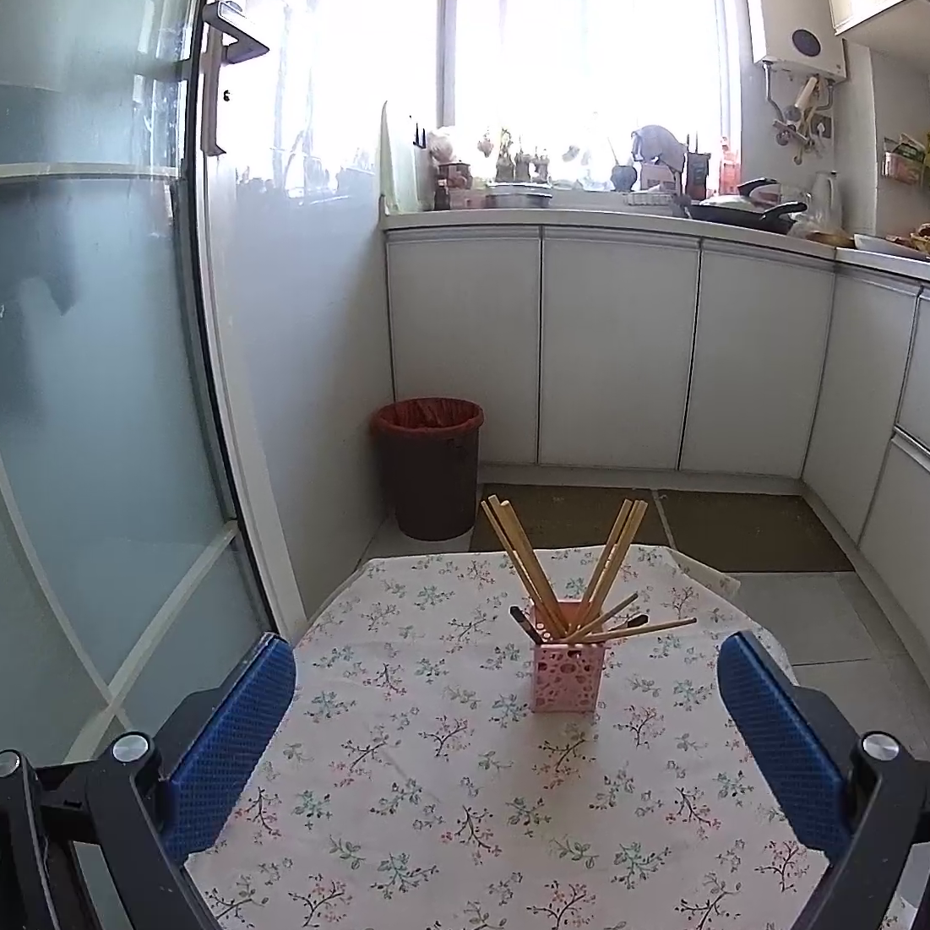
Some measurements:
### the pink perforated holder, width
about 7.0 cm

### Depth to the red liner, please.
about 135.4 cm

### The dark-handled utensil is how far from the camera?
about 50.3 cm

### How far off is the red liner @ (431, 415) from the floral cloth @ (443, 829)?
about 109.5 cm

